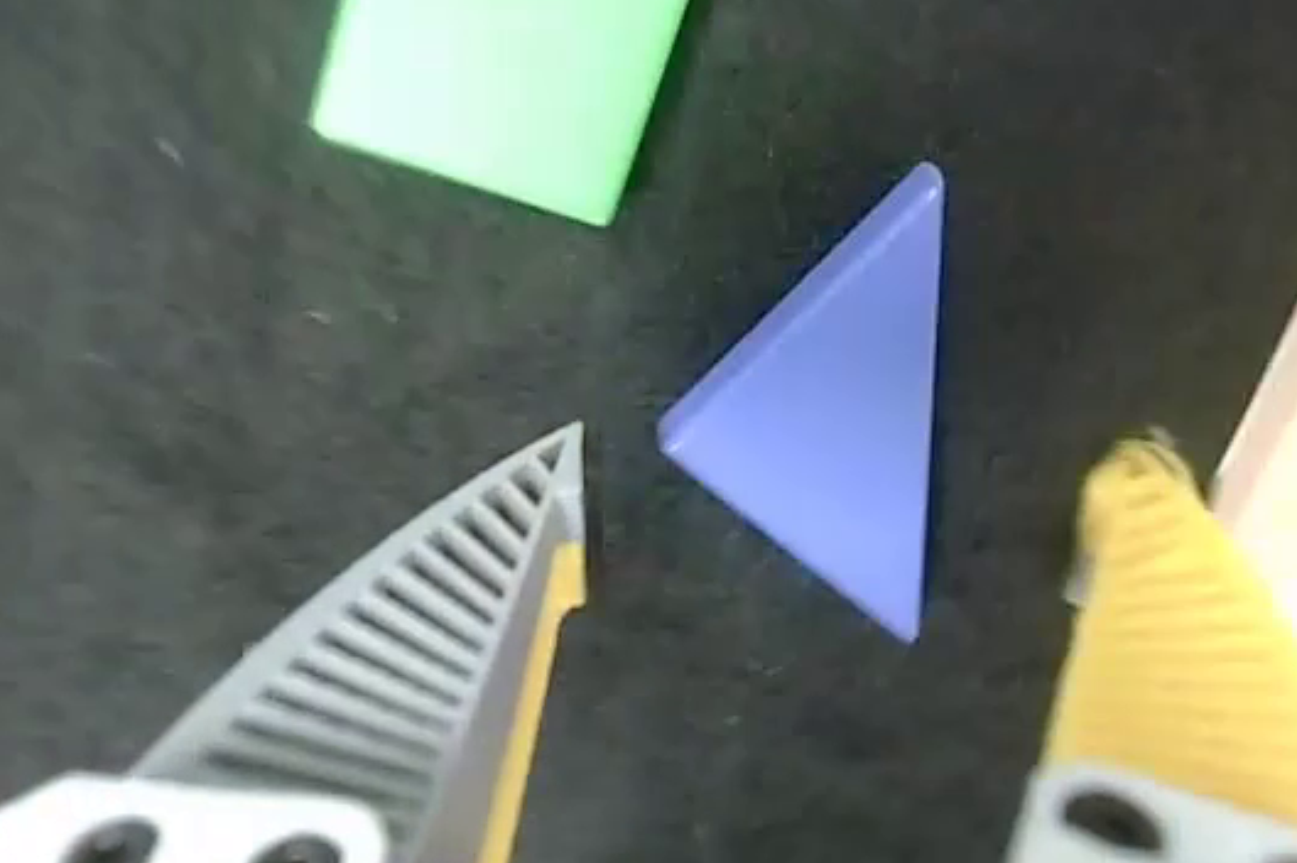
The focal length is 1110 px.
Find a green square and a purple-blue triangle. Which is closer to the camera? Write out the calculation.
Green square: at (508, 15), depth: about 11.6 cm
Purple-blue triangle: at (832, 410), depth: about 13.7 cm
Compare the depths: 11.6 < 13.7
Answer: green square
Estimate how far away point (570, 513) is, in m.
0.11
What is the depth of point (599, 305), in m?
0.14
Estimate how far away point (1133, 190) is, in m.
0.13
